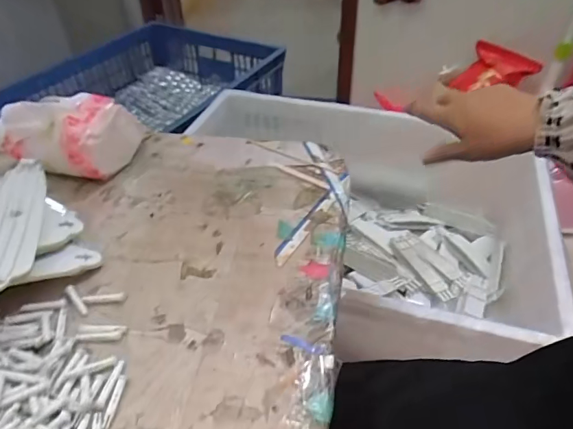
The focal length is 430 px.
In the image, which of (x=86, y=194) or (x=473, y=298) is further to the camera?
(x=473, y=298)

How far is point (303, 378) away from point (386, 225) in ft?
2.73

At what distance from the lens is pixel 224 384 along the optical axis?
339mm

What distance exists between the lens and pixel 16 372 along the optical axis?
1.089 ft

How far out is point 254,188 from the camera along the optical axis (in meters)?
0.52

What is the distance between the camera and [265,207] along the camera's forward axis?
19.52 inches

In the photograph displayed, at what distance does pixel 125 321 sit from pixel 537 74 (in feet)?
6.52

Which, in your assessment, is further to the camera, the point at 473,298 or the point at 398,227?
the point at 398,227

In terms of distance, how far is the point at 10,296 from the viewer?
40.2 cm

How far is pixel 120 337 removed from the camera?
14.77 inches

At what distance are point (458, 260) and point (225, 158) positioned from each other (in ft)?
2.34

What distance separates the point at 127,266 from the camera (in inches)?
17.23

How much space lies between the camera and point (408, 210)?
112.2 centimetres

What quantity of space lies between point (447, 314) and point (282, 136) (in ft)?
2.75

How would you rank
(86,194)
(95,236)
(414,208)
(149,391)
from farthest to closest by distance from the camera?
(414,208) → (86,194) → (95,236) → (149,391)

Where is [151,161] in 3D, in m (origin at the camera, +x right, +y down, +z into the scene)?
(-0.181, -0.071, 0.581)

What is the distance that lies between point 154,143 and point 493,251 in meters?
0.90

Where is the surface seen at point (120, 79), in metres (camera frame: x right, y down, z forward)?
(-0.713, -0.579, 1.858)

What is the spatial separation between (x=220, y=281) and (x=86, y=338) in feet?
0.41

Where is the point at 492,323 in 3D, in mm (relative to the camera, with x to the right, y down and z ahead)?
(310, 165, 656)

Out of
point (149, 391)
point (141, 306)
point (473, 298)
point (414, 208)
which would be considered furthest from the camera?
point (414, 208)

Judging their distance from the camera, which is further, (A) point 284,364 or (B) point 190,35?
(B) point 190,35

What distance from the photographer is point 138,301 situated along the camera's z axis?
0.40 m
